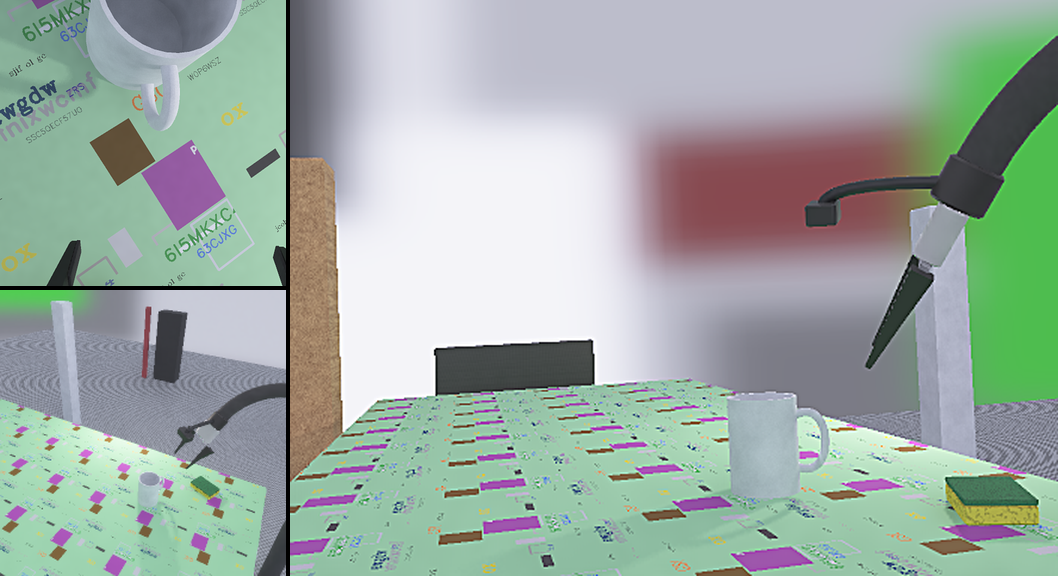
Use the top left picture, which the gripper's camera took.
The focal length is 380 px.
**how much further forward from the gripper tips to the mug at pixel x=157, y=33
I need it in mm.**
Estimated 204 millimeters.

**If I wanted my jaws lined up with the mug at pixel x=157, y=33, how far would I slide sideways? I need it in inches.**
My estimate is 0.4 inches left.

